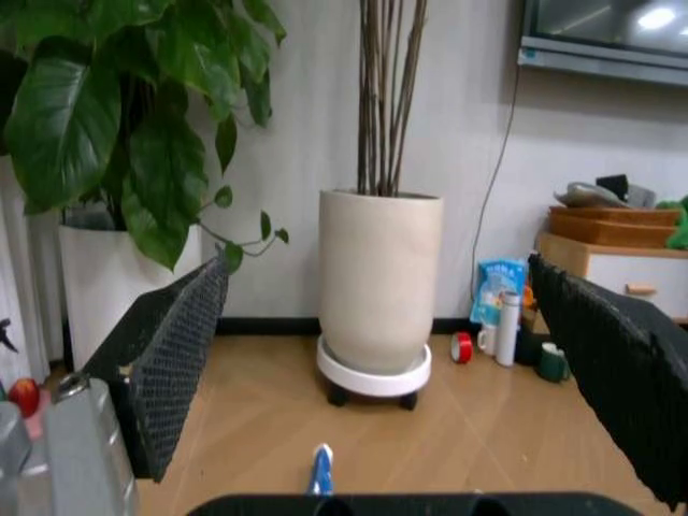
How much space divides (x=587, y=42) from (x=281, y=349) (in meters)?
1.557

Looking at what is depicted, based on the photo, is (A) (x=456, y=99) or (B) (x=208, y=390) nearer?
(B) (x=208, y=390)

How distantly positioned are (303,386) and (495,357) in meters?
0.809

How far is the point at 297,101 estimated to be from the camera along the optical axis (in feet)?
4.606

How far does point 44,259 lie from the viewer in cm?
110.6

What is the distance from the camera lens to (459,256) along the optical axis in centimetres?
157.2

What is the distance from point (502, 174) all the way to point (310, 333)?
40.03 inches

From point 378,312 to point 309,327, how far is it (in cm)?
60.1

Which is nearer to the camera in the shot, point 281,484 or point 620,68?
point 281,484

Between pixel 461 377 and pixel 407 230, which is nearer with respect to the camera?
pixel 407 230

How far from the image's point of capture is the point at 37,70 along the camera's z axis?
718 millimetres

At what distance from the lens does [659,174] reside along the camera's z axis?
1.657m

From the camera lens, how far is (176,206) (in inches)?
33.41

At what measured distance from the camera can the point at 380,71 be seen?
103.4 centimetres

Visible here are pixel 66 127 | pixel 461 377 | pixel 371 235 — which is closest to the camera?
pixel 66 127

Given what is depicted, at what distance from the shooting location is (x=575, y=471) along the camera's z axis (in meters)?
0.906

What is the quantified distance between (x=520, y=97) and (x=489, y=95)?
0.494 feet

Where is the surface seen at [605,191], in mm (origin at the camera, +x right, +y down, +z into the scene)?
(1053, -202, 1355)

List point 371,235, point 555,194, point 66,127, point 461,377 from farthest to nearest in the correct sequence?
point 555,194, point 461,377, point 371,235, point 66,127

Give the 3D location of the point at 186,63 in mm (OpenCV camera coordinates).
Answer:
(-342, -326, 764)

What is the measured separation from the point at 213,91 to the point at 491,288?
1245mm

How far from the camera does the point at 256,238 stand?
57.69 inches

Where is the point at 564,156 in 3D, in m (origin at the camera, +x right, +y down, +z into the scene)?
(1.039, -0.358, 1.583)
